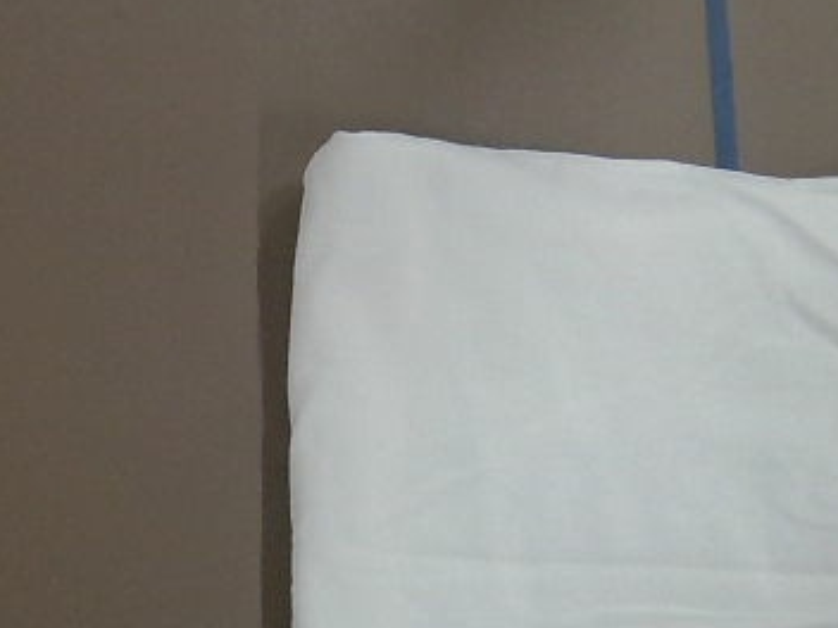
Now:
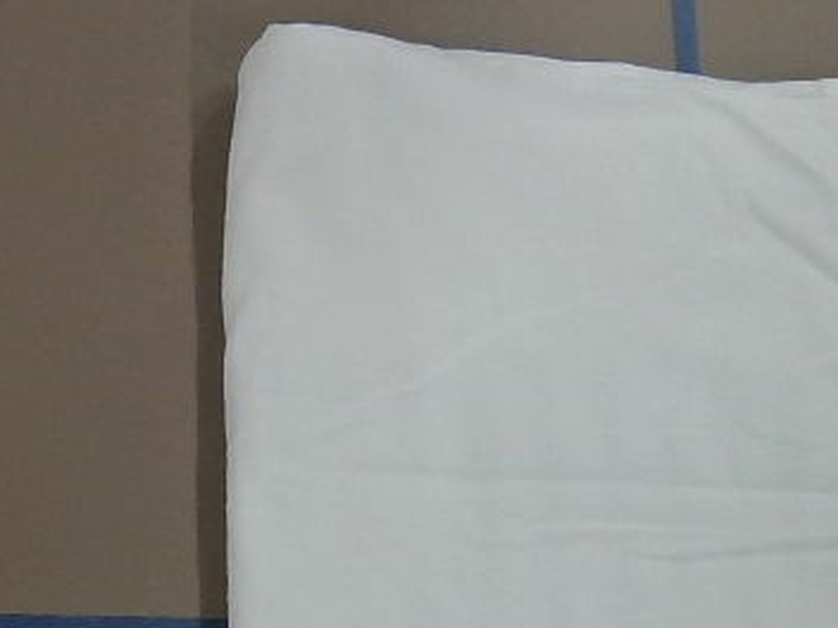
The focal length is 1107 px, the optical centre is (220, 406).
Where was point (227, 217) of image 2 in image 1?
[292, 309]
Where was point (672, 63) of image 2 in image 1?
[712, 157]
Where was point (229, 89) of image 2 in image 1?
[296, 186]
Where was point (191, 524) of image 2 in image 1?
[257, 604]
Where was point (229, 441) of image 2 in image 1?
[293, 524]
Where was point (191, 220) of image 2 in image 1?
[258, 311]
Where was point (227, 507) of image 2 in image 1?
[291, 588]
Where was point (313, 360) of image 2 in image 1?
[372, 446]
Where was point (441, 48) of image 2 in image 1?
[494, 146]
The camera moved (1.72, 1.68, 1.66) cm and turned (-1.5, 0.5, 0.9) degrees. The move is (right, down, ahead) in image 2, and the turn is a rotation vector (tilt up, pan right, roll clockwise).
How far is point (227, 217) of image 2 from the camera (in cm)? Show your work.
In image 1: (292, 309)
Lens distortion: small
With the camera's turn undone = (292, 309) rotated by (1.5, -0.5, -0.9) degrees = (281, 279)
Disparity in y = 279 - 217 = 62 px
Pixels from centre = 279 - 406 = -127 px
Depth = (focal length * move down - pixels from centre * move ahead) / disparity = (1107 * 1.68 - (-127) * 1.66) / 62 = (1859.76 - (-210.82)) / 62 = 2070.58 / 62 = 33.4 cm
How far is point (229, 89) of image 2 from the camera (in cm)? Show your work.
In image 1: (296, 186)
Lens distortion: small
With the camera's turn undone = (296, 186) rotated by (1.5, -0.5, -0.9) degrees = (283, 155)
Disparity in y = 155 - 89 = 66 px
Pixels from centre = 155 - 406 = -251 px
Depth = (focal length * move down - pixels from centre * move ahead) / disparity = (1107 * 1.68 - (-251) * 1.66) / 66 = (1859.76 - (-416.66)) / 66 = 2276.42 / 66 = 34.5 cm
